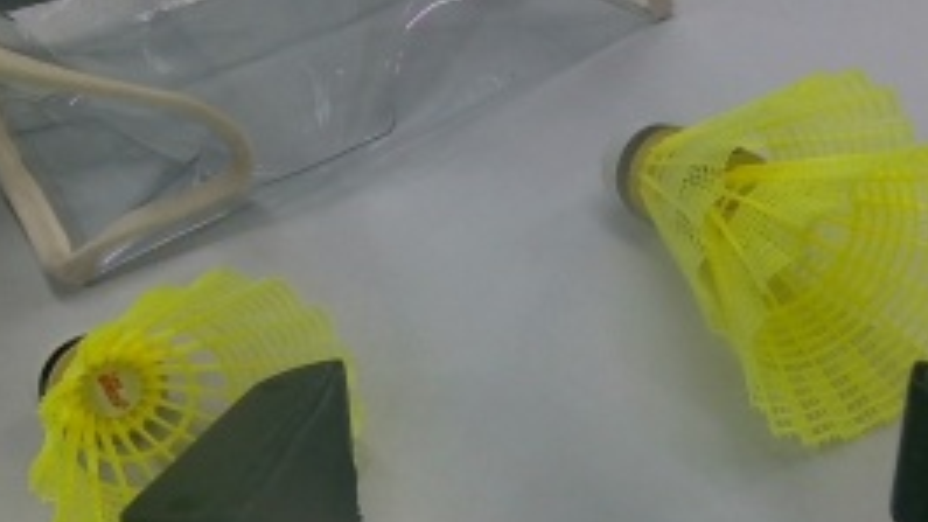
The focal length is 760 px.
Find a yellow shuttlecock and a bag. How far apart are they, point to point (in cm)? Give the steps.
Yellow shuttlecock: at (152, 376), depth ≈ 18.5 cm
Bag: at (176, 68), depth ≈ 33.5 cm
Offset across the image ≈ 15.0 cm
Depth offset = 33.5 − 18.5 = 15.0 cm
Straight-line distance = √(offset across the image² + depth offset²) = √(15.0² + 15.0²) = 21.2 cm
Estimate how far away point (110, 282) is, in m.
0.236
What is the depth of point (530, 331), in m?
0.201
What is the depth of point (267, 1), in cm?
37.0
